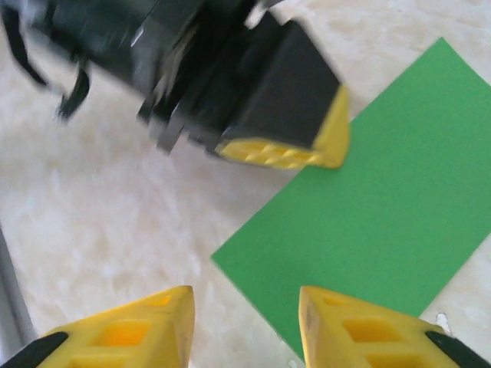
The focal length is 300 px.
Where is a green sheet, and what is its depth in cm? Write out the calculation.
Location: (379, 230)
Edge pixels: (343, 167), (449, 278)
Size in pixels = √((449 − 343)² + (278 − 167)²) = 153 px
True size ≈ 8.3 cm
Distance = focal length × true size ÷ size in pixels = 300 × 8.3 ÷ 153 = 16.3 cm
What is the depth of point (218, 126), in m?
0.119
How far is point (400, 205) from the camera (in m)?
0.162
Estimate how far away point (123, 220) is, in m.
0.225
